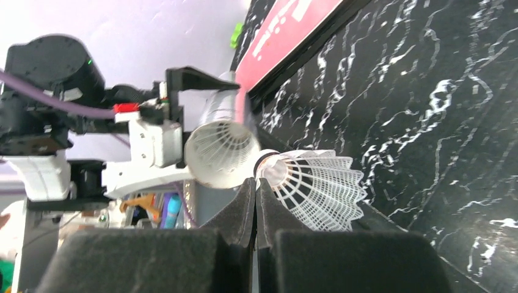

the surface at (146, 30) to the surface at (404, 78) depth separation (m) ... 0.272
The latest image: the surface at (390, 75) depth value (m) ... 0.392
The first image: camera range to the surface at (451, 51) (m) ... 0.333
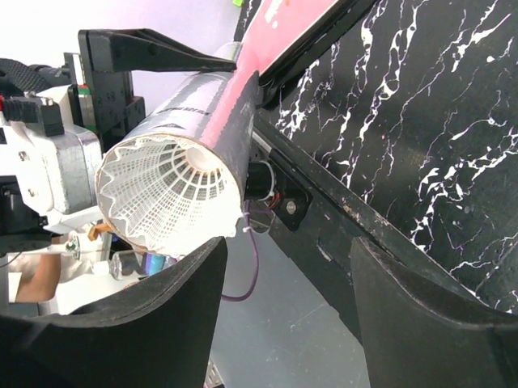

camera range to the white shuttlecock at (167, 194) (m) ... 0.185
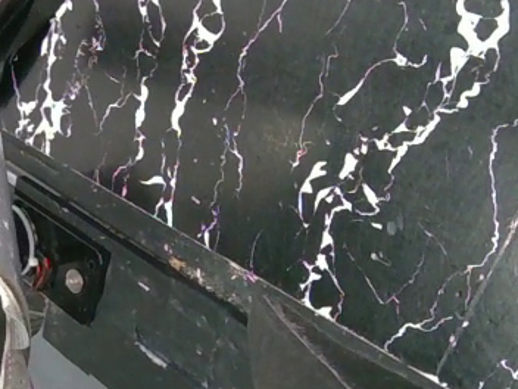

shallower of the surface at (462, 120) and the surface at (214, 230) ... surface at (462, 120)
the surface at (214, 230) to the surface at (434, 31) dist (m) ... 0.176
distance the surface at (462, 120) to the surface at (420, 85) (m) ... 0.027
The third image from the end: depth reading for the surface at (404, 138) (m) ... 0.371
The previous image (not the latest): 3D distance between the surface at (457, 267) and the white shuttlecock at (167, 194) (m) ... 0.297
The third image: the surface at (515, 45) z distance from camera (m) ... 0.316
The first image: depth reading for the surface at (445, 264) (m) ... 0.323
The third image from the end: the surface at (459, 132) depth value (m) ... 0.321
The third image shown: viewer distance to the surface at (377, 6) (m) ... 0.347
